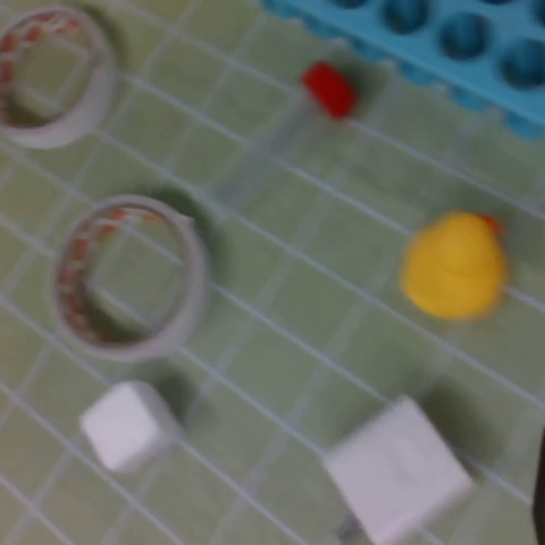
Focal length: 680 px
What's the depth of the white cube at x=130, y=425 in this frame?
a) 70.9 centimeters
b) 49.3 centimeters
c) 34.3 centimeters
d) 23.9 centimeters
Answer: c
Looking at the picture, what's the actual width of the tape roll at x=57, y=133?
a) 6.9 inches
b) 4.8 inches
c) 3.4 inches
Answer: c
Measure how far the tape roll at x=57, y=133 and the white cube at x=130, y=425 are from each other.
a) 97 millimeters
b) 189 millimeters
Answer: b
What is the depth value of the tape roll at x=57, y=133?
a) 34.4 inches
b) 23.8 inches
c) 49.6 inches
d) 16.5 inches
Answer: d
